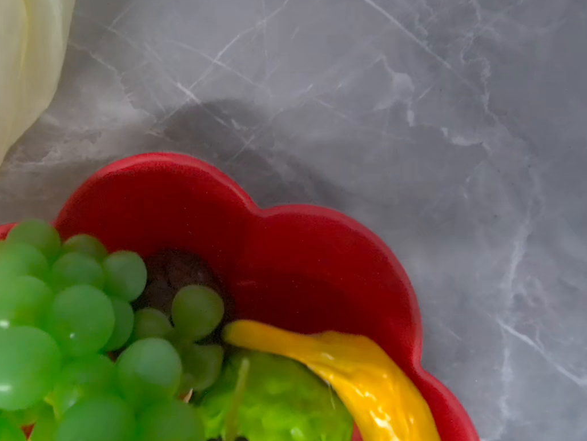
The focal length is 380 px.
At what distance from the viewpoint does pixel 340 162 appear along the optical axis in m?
0.210

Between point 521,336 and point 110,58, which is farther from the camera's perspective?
point 521,336

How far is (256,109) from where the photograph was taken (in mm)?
205

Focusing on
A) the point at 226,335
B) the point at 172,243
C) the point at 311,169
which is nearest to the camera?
the point at 226,335

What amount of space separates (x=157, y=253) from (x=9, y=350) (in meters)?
0.086

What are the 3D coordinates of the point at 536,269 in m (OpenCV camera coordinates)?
(0.120, 0.024, 0.222)

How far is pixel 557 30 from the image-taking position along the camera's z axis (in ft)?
0.738

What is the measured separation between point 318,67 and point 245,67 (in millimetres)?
38

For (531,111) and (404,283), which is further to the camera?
(531,111)

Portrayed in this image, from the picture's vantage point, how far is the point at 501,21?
22.1cm

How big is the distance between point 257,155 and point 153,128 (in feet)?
0.186

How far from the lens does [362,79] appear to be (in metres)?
0.212

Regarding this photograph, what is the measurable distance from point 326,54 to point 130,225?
12.9 cm

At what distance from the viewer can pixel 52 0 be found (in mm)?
114

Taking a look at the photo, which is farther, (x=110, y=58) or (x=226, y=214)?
(x=110, y=58)

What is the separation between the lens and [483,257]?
219mm

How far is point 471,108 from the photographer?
21.9 centimetres

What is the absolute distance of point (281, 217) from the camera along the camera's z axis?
0.520 ft

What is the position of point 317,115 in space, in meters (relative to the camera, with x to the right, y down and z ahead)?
(0.010, -0.050, 0.209)

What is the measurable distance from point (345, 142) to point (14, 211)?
0.594ft

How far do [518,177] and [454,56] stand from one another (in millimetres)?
66

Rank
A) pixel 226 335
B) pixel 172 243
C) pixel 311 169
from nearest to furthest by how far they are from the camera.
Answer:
pixel 226 335 < pixel 172 243 < pixel 311 169

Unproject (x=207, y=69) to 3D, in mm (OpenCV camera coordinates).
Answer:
(-46, -74, 201)
